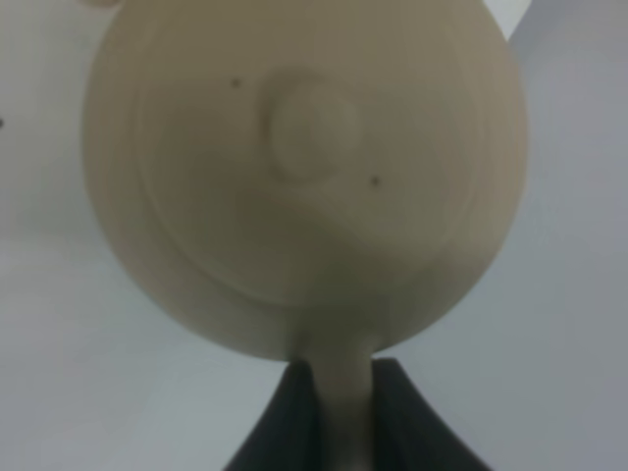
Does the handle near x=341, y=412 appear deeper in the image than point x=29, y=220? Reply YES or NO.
NO
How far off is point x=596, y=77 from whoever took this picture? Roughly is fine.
29 cm, roughly.
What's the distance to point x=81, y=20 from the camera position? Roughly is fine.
Roughly 17 cm from the viewpoint.
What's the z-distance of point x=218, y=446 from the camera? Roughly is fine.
The camera is 37 cm from point x=218, y=446.
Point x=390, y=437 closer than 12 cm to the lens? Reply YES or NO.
YES
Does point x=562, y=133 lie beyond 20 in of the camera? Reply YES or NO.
NO
